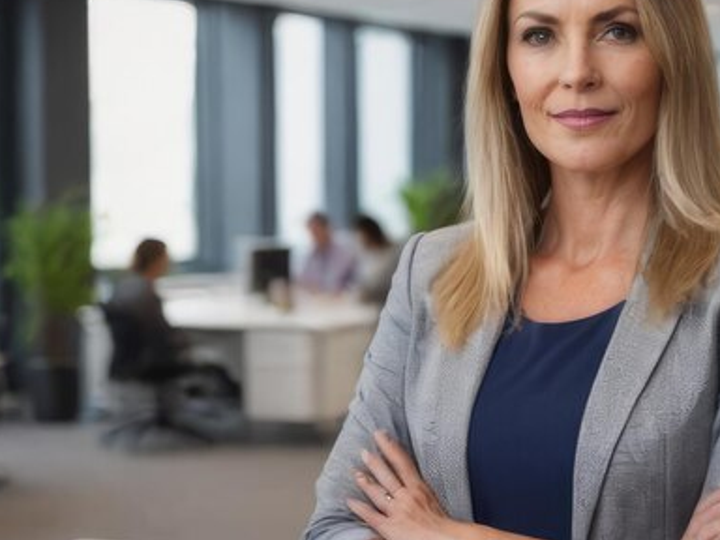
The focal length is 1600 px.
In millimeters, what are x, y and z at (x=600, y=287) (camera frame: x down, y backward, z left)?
(20, -1820, -274)

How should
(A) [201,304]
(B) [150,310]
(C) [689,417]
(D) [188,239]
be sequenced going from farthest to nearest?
(D) [188,239], (A) [201,304], (B) [150,310], (C) [689,417]

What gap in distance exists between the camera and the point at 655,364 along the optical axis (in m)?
1.69

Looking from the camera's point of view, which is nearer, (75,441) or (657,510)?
(657,510)

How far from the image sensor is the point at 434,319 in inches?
74.9

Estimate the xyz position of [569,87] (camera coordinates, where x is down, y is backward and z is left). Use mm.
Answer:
(-202, -1769, -231)

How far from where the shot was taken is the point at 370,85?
60.7ft

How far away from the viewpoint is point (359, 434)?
1.96 metres

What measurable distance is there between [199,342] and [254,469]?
2.13 metres

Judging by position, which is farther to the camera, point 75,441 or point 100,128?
point 100,128

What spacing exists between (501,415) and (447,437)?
0.23 feet

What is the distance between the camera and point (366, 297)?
11.7 meters

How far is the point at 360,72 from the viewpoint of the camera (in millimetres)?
18164

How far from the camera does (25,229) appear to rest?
38.1 feet

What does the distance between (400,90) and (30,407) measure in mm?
8429

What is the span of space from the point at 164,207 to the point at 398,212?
462cm

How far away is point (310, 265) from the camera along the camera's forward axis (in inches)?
521

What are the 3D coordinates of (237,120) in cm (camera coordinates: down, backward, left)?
(-142, -1535, 117)

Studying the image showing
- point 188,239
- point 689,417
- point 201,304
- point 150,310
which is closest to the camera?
point 689,417

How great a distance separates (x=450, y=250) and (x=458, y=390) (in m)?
0.26

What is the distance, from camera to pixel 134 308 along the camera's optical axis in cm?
1007

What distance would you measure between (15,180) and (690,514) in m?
11.4

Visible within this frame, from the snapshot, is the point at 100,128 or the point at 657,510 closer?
the point at 657,510
